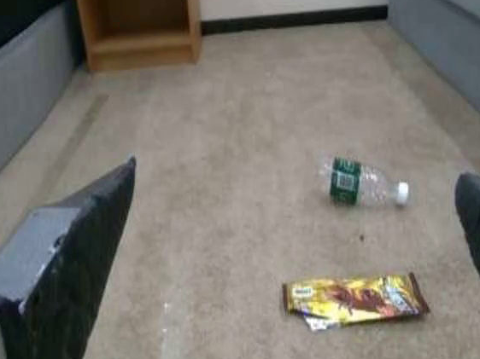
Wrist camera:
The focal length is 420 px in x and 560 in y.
How long is the bottle at (x=353, y=182) in actual size? about 18.4 centimeters
